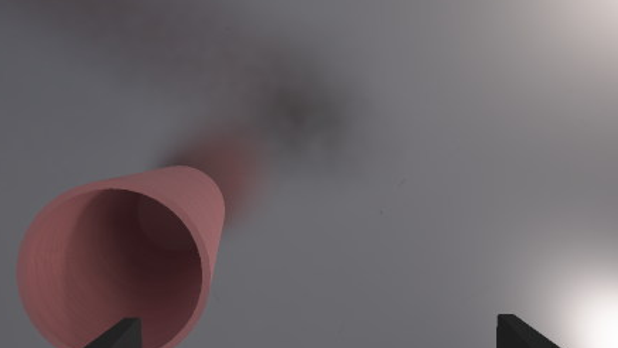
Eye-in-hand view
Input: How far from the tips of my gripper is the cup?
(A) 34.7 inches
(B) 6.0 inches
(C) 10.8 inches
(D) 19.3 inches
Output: B
